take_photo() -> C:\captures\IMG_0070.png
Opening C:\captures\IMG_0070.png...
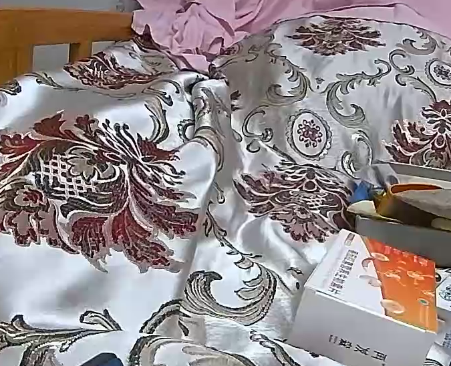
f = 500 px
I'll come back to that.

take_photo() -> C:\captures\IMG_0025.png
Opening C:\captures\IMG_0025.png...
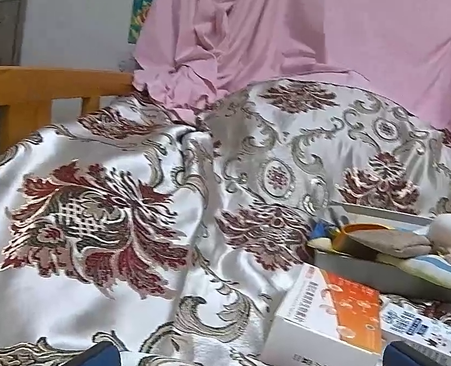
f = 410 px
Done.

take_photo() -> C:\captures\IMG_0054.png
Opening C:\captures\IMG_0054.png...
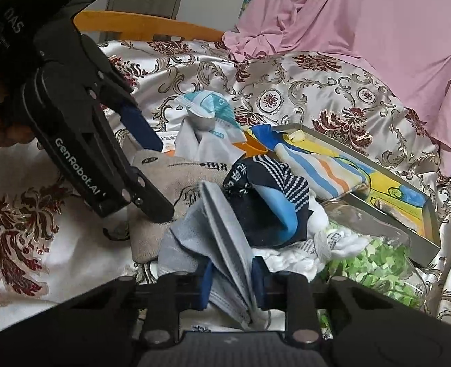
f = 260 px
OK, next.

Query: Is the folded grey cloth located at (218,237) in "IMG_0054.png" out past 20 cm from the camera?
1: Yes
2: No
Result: 2
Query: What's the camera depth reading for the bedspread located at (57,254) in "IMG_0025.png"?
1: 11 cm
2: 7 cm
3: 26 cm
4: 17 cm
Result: 3
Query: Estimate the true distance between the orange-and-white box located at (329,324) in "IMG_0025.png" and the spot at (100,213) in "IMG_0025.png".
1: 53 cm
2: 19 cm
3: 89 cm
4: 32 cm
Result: 2
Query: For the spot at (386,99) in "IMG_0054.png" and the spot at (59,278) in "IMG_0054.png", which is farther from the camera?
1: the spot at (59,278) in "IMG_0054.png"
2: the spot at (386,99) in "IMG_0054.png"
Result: 2
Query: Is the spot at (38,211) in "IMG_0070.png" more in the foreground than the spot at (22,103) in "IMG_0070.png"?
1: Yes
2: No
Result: 1
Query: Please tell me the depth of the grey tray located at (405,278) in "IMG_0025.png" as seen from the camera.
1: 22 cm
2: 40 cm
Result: 2
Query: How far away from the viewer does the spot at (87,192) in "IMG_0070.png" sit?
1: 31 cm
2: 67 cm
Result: 1
